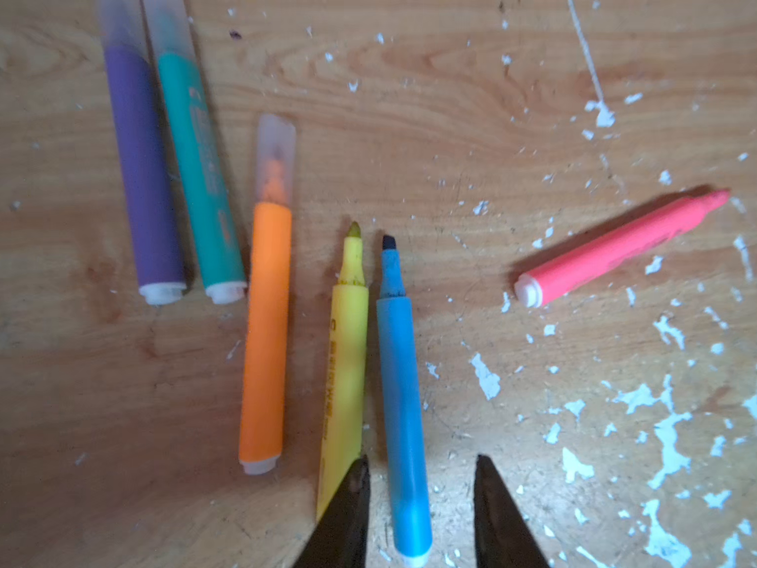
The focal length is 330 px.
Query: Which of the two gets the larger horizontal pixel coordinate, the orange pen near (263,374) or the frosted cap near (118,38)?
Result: The orange pen
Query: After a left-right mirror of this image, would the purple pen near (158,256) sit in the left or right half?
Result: Right
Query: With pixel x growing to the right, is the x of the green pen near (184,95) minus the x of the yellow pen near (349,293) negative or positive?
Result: Negative
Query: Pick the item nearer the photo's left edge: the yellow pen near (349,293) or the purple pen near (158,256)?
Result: The purple pen
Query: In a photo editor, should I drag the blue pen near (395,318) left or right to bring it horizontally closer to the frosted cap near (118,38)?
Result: Left
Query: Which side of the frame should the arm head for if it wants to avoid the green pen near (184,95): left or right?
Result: Right
